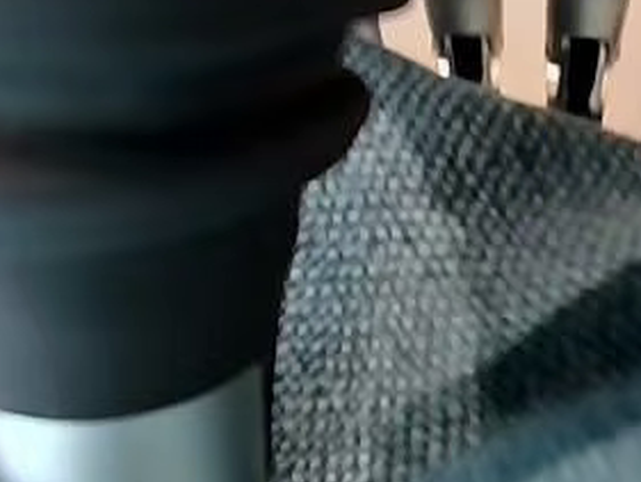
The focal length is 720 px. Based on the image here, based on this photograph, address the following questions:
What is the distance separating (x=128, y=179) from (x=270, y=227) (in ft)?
0.04

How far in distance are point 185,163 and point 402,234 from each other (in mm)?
47

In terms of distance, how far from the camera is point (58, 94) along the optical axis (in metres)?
0.05

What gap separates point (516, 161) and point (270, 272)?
1.76 inches

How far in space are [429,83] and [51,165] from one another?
0.213ft

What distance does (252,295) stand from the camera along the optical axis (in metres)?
0.06

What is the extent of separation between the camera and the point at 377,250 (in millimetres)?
96

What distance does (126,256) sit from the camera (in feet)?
0.18

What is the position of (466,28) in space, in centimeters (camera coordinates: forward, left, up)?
(14.7, -3.0, 4.3)

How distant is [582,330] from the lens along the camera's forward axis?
0.08 meters

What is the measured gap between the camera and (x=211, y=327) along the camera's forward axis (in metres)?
0.06

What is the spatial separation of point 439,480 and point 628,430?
0.87 inches

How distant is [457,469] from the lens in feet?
0.25

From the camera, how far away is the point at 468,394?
83 mm

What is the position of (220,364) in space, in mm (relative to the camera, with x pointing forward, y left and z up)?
(64, 8, -11)

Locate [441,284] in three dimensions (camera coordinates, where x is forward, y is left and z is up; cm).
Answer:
(9.1, -1.6, -0.6)

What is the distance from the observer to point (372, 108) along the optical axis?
0.10m
